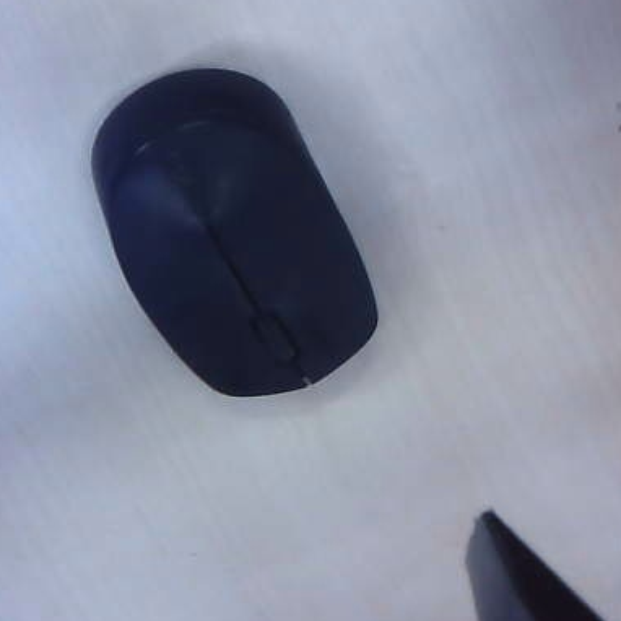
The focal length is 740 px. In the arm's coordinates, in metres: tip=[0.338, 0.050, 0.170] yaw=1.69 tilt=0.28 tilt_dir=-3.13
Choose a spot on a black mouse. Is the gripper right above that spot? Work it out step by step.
Black mouse: at (239, 259)
Spot straight below the gripper: (220, 270)
Error right in the picture ≈ 0.005 m
Error up in the picture ≈ 0.003 m
Picture right, in the arm's axes = (cos(yaw), sin(yaw)) = (cos(1.69), sin(1.69)) = (-0.119, 0.993)
Picture up, in the arm's axes = (-sin(yaw), cos(yaw)) = (-0.993, -0.119)
Move = error right · picture right + error up · picture up = 0.005 · (-0.119, 0.993) + 0.003 · (-0.993, -0.119) = (-0.004, 0.005) m
Goal = tip + move = (0.338, 0.050) + (-0.004, 0.005) = (0.334, 0.055) m
Distance to move = √((-0.004)² + 0.005²) = 0.006 m
Lined up (within 0.02 m)? 0.006 < 0.02, so yes
